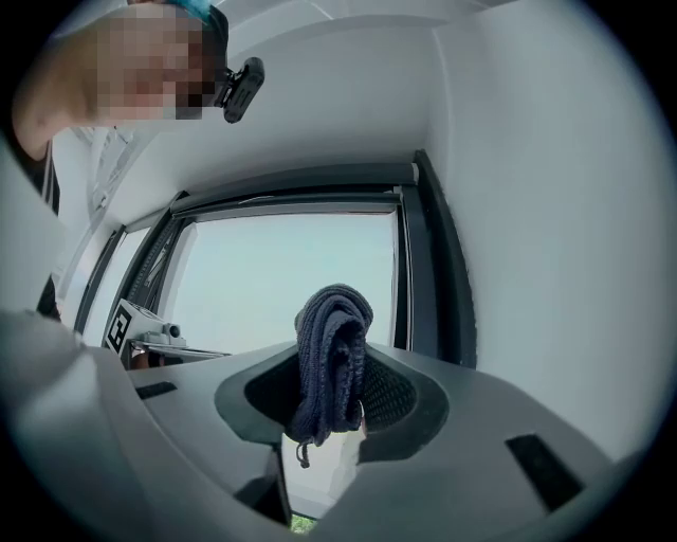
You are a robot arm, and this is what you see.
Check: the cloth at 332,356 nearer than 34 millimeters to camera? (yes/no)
no
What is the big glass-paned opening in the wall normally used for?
It is a window, normally used to let in daylight and give a view outside.
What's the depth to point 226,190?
361 millimeters
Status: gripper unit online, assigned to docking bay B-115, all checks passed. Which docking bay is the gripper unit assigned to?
The gripper unit is assigned to docking bay B-115.
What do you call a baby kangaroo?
A joey
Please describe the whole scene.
A gripper holds a folded dark blue piece of fabric in front of a large, bright window with a dark frame. The walls around it are pale, and a person with a blurred-out face is at the upper left. The view is round and distorted, with dark corners, like a fisheye lens.
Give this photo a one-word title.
Gripped
